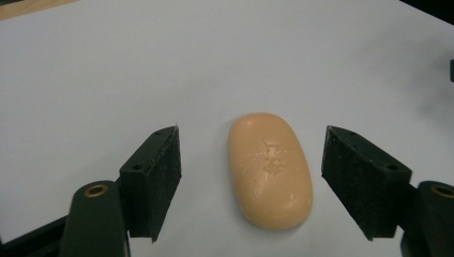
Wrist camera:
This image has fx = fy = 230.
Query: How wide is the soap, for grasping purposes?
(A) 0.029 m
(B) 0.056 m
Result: (B)
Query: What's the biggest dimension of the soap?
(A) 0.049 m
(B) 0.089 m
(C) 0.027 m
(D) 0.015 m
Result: (B)
